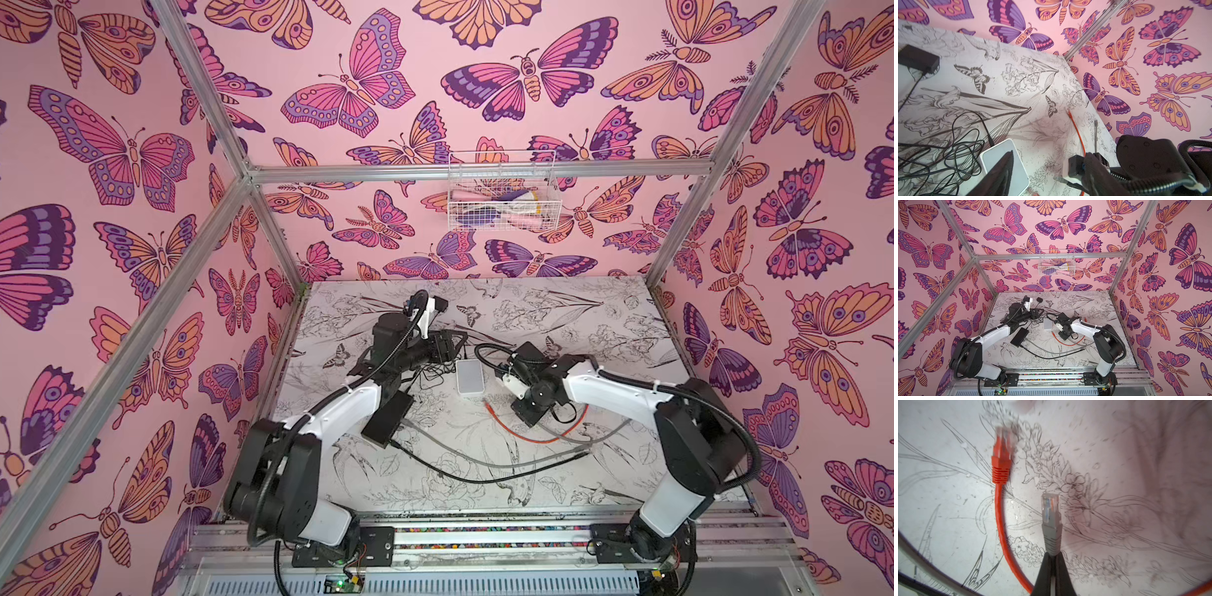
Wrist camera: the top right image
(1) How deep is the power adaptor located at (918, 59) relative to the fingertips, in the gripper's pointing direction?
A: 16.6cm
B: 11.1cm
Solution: A
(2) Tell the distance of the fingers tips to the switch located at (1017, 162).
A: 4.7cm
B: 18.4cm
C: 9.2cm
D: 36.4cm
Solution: B
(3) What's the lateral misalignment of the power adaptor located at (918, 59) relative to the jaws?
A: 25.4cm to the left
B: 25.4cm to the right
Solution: A
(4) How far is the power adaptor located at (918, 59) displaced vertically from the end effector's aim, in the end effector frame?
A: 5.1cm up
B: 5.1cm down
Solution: A
